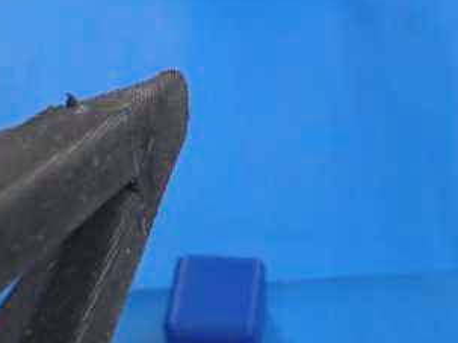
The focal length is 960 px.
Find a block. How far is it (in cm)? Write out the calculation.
Pixel: (218, 315)
Endpoints: (165, 317), (265, 320)
Size in pixels = √((265 − 165)² + (320 − 317)²) = 100 px
Real size ≈ 4.4 cm
Distance = focal length × real size / size in pixels = 960 × 4.4 / 100 = 42.2 cm
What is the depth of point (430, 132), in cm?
56.2
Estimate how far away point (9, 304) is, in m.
0.131
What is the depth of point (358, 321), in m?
0.470
